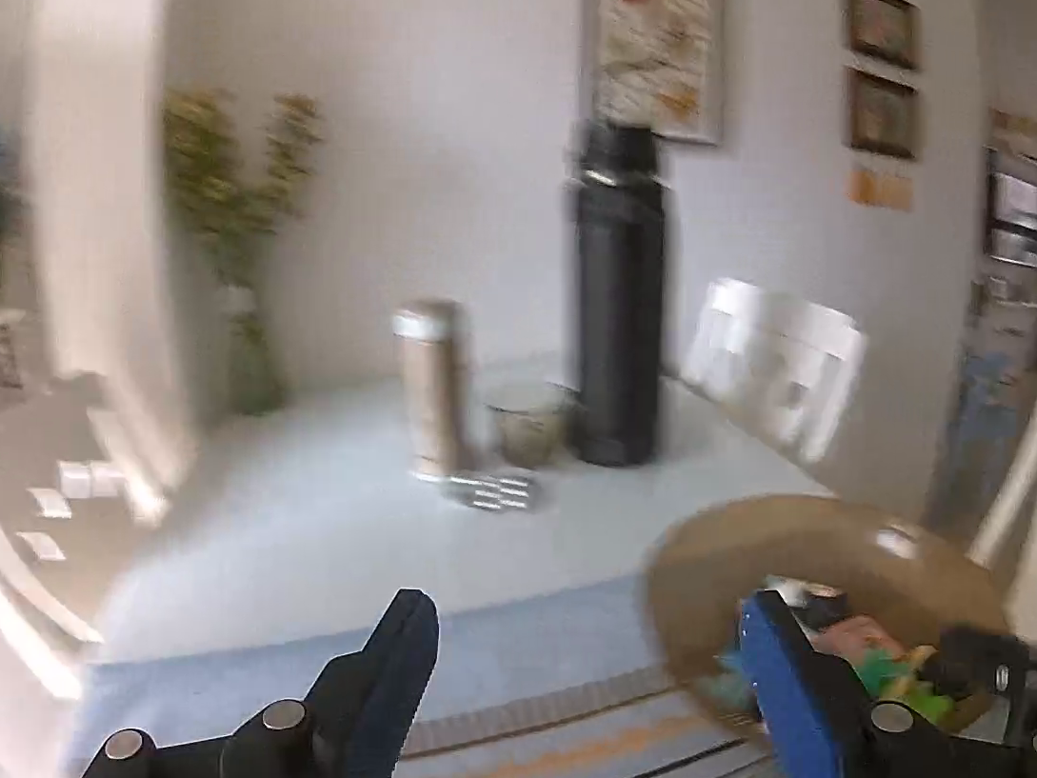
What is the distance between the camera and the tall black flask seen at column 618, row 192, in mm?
About 551 millimetres.

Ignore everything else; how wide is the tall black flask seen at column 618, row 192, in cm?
About 9 centimetres.

